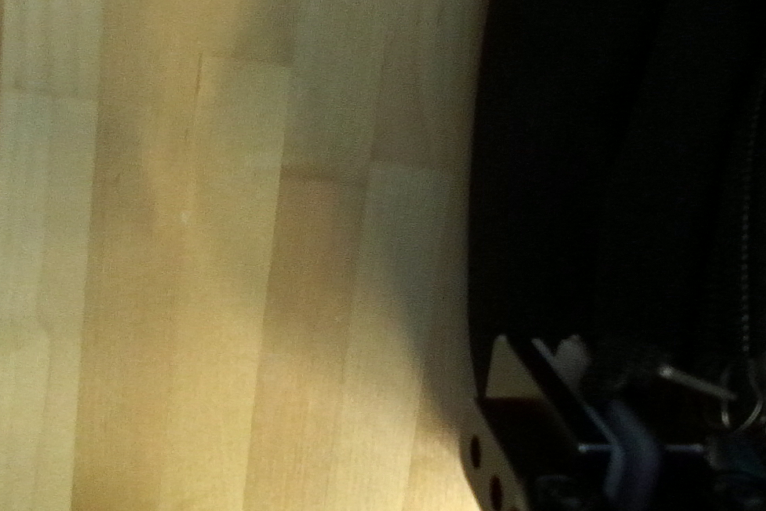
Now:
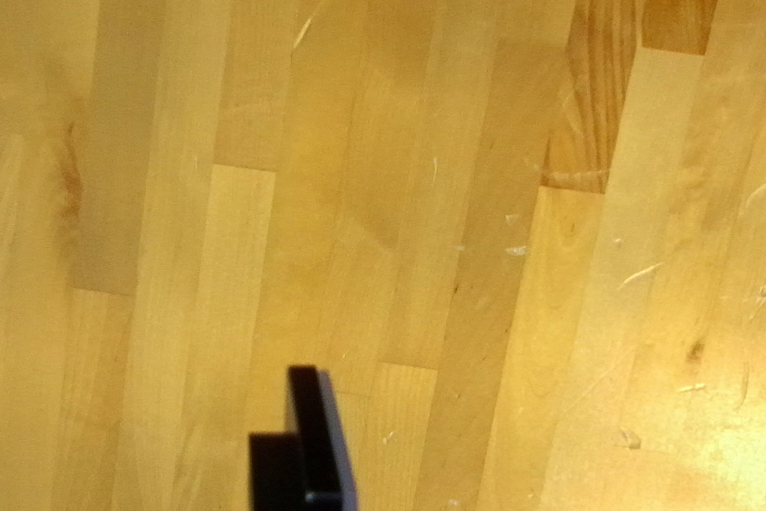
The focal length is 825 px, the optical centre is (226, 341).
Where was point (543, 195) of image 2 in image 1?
out of view
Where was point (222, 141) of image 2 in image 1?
out of view
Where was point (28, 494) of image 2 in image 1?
out of view
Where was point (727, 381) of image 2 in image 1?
out of view
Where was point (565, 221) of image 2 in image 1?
out of view
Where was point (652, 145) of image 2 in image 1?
out of view
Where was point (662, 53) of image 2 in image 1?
out of view
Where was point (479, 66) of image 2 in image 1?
hidden
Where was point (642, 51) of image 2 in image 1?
out of view
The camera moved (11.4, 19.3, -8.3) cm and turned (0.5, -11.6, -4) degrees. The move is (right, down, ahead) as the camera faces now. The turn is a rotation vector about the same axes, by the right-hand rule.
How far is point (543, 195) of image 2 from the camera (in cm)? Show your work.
Match in image 1: out of view, so can't triangulate
Depth by eye: about 35.7 cm
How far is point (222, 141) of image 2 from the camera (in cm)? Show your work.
Match in image 1: out of view, so can't triangulate
Depth by eye: about 36.1 cm
